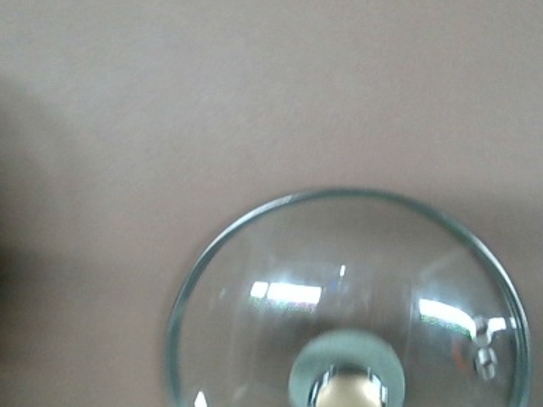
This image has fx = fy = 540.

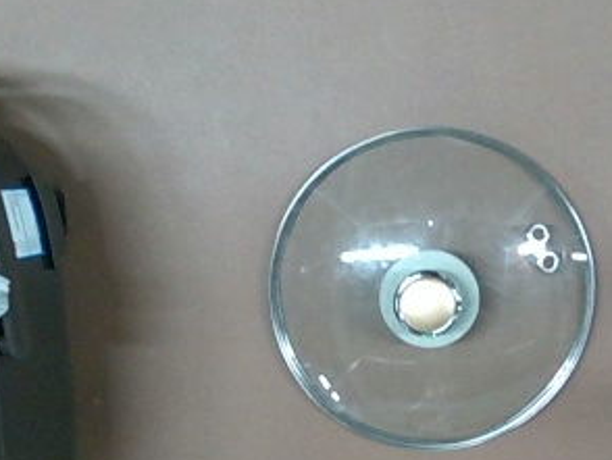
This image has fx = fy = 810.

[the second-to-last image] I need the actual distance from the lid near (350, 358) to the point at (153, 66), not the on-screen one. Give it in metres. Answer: around 0.219 m
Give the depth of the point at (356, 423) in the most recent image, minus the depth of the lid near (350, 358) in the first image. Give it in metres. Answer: 0.299 m
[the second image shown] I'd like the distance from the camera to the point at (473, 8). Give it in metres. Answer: around 0.578 m
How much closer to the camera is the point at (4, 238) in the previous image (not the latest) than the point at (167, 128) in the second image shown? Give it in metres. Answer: 0.254 m
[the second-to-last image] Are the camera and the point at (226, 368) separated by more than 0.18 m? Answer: yep
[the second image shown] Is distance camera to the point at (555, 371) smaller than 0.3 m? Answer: nope
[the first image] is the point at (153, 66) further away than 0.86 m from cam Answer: nope
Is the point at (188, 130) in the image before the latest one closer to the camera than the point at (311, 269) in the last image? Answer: yep
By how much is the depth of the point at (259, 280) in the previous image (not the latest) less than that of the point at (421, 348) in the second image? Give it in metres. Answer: 0.241 m
